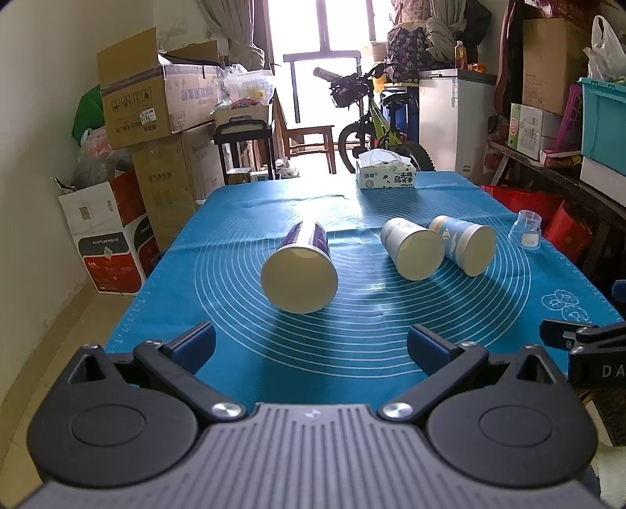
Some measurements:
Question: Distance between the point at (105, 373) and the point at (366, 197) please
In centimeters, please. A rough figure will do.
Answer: Straight line: 60 cm.

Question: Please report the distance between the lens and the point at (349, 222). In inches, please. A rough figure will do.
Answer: It's about 20 in away.

